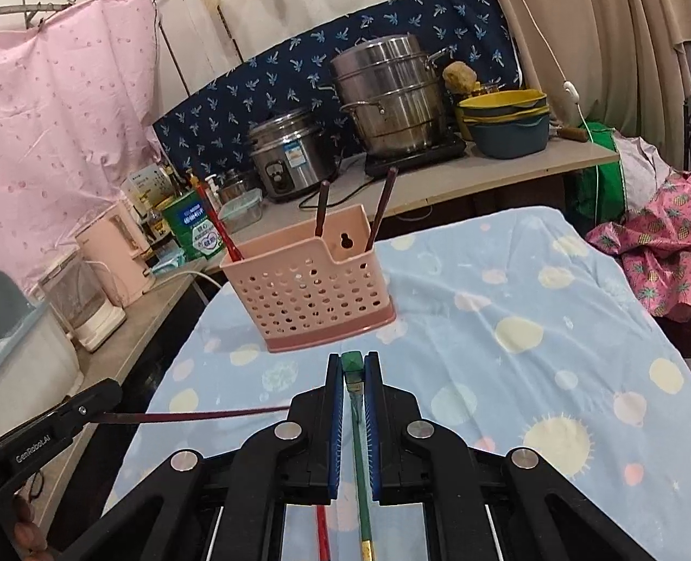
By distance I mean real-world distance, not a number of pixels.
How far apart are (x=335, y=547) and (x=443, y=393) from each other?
17.7cm

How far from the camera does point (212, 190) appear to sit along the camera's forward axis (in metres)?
1.21

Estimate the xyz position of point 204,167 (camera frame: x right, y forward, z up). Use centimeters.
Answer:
(-60.0, 128.9, 48.0)

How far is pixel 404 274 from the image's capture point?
488 mm

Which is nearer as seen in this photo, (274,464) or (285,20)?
(274,464)

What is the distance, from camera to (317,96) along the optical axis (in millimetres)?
1081

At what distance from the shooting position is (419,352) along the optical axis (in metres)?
0.36

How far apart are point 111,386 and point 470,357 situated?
324 mm

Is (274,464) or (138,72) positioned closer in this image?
(274,464)

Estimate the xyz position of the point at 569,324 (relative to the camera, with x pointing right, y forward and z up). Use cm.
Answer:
(24.3, 30.6, -4.8)

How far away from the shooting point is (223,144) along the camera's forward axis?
48.12 inches

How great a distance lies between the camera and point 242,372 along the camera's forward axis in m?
0.43

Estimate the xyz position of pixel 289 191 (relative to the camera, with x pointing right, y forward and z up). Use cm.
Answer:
(-17.0, 98.6, 26.8)

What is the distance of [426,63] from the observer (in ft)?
2.37

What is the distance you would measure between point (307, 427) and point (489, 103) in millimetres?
936

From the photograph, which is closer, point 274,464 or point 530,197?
point 274,464

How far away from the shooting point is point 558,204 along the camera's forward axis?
0.73 meters

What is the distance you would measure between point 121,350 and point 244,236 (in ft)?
1.56

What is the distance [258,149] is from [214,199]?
314mm

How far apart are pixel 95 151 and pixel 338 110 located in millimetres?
910

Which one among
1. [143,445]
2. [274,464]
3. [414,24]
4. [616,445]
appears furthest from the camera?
[414,24]

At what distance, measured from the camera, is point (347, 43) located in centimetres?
95.6

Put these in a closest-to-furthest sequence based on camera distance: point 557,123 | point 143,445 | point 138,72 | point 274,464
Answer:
point 274,464
point 143,445
point 557,123
point 138,72
